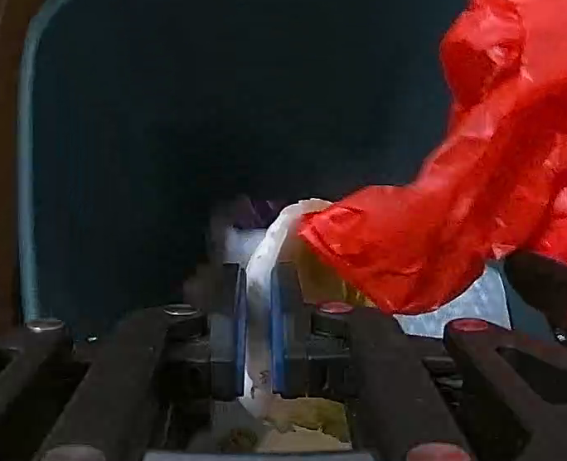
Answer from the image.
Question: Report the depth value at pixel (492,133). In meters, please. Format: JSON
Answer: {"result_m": 0.141}

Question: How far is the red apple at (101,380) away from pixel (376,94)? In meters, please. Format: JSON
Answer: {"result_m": null}

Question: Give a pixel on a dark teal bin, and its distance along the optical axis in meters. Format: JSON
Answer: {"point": [114, 107], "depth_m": 0.275}

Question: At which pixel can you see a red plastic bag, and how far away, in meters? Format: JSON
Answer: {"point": [537, 143], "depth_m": 0.148}

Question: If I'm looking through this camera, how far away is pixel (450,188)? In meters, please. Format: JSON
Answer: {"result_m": 0.145}

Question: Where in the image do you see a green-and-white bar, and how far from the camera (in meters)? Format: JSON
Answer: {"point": null, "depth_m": null}

